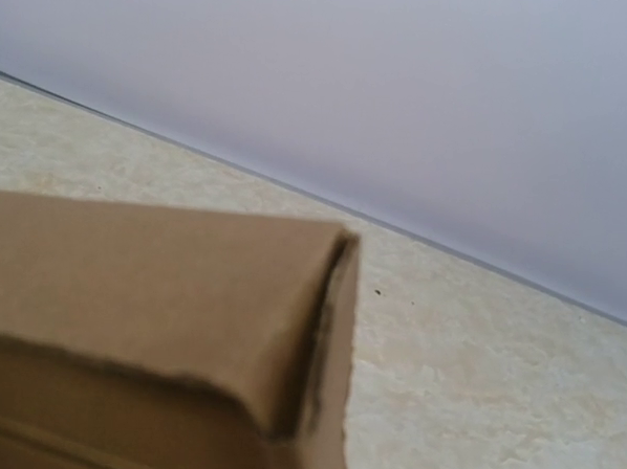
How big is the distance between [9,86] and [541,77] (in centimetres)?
64.2

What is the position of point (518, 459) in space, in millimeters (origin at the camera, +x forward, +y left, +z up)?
(403, -168, -183)

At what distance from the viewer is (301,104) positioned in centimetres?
60.6

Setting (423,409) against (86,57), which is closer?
(423,409)

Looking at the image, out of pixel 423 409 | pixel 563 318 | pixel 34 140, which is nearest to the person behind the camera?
pixel 423 409

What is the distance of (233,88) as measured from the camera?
2.014ft

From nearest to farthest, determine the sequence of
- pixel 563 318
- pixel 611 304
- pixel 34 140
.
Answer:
1. pixel 34 140
2. pixel 563 318
3. pixel 611 304

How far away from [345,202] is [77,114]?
1.147 feet

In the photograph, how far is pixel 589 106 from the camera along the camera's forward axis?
532mm

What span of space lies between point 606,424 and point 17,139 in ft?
2.226

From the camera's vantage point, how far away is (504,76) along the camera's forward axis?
0.539 metres

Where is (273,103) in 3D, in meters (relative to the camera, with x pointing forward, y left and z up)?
(0.612, 0.047, 0.153)

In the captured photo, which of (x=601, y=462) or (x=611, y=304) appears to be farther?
(x=611, y=304)

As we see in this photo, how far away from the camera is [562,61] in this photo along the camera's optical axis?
0.516m

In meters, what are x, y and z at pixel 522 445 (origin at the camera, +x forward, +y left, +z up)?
(0.416, -0.176, -0.177)

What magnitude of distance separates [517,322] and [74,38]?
0.630m

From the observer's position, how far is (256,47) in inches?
22.89

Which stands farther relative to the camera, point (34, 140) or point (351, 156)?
point (351, 156)

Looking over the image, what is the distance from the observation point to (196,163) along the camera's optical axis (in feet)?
1.993

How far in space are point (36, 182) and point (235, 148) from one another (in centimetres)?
24.8

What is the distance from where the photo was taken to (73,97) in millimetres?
655

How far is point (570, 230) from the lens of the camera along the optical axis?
61.2 cm

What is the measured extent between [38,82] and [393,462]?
64.2cm
